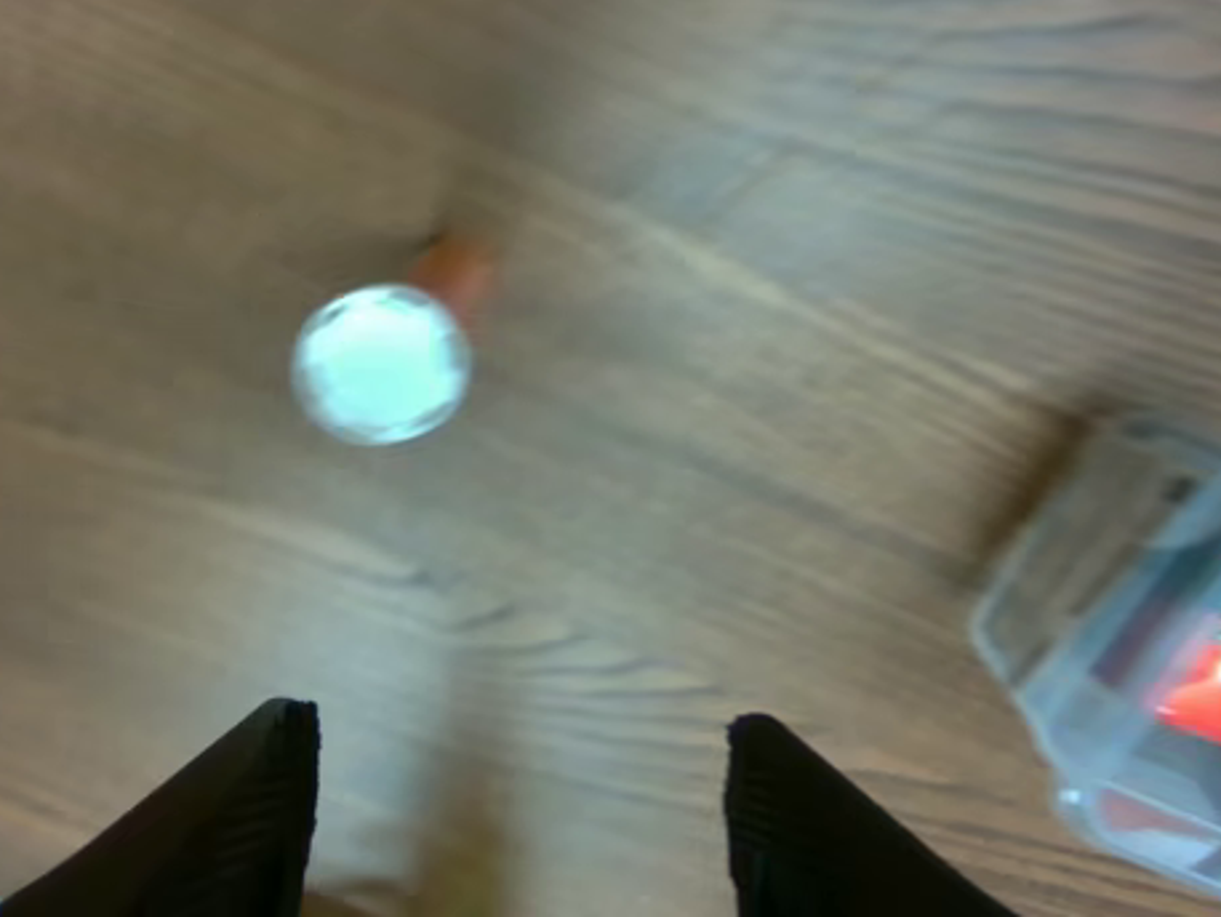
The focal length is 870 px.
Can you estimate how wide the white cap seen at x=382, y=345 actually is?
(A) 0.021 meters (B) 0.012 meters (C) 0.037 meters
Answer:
(C)
